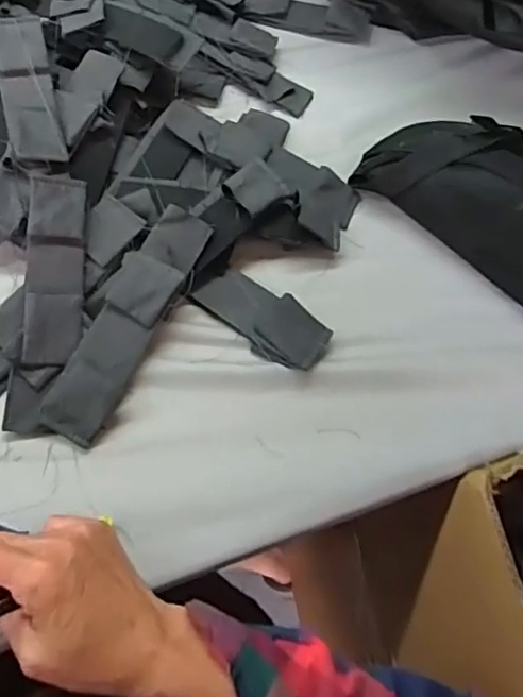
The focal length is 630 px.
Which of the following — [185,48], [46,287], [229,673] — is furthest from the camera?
[185,48]

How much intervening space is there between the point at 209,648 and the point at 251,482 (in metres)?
0.135

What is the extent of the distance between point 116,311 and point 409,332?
0.250m

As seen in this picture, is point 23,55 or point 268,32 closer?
point 23,55

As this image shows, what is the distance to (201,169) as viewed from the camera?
565 millimetres

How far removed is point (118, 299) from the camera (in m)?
0.499

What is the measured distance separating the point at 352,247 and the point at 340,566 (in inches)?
13.99

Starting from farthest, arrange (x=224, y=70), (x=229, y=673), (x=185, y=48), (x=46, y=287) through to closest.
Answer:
(x=224, y=70), (x=185, y=48), (x=46, y=287), (x=229, y=673)

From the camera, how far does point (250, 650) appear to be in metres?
0.407

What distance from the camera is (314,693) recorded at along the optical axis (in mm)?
402

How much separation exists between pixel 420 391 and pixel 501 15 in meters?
0.383

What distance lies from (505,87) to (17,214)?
555 mm

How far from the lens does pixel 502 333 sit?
0.572 m

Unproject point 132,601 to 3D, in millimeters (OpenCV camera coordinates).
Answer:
(-76, 136, 396)

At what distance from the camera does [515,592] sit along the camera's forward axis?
494mm

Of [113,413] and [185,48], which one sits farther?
[185,48]

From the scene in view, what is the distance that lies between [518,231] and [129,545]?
416mm

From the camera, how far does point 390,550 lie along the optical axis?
0.652 metres

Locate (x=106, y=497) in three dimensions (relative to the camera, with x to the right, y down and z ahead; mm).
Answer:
(-114, 100, 485)

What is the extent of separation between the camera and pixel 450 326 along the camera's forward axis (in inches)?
22.32

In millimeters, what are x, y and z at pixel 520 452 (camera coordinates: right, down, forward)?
(200, 71, 541)

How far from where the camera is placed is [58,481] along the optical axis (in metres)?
0.481
